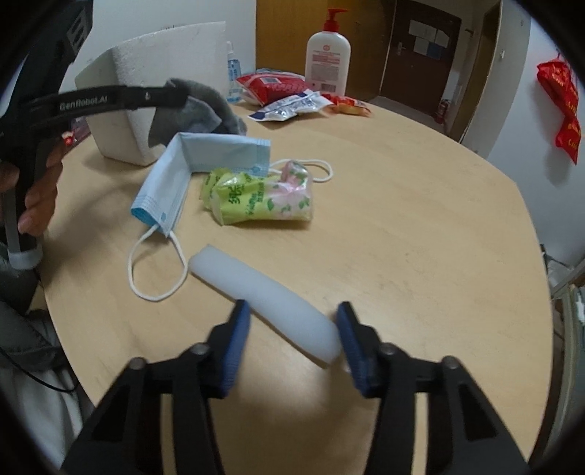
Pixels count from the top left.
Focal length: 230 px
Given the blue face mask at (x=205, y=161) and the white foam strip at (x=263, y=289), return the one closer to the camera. the white foam strip
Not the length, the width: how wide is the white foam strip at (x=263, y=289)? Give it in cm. ~2.3 cm
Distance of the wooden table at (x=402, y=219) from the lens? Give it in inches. ~7.1 in
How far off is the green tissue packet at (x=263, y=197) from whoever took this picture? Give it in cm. ~15.5 cm
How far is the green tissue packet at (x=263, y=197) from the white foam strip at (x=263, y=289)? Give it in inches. ~2.6 in
